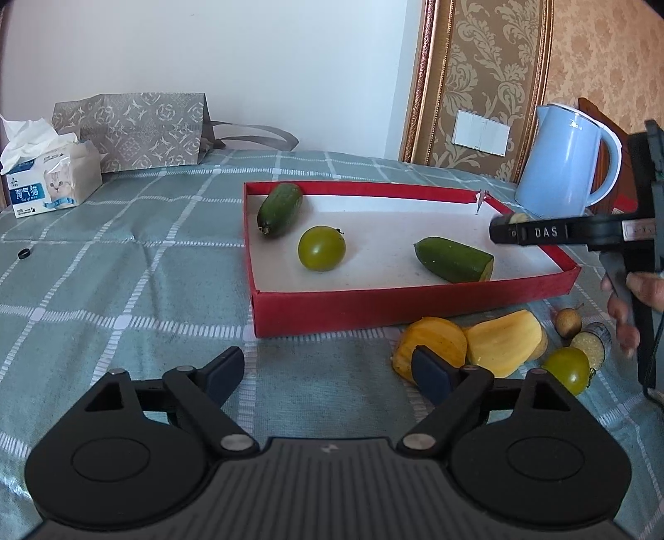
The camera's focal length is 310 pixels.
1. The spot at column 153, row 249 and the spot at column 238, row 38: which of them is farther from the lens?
the spot at column 238, row 38
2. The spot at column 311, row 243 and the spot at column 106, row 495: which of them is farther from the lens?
the spot at column 311, row 243
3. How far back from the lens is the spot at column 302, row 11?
~53.0 cm
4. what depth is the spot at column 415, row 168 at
~59.8 cm
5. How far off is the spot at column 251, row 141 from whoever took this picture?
~57.4 cm
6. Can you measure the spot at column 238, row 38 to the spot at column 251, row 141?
~29.3 cm
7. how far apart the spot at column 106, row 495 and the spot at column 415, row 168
~66.0 cm
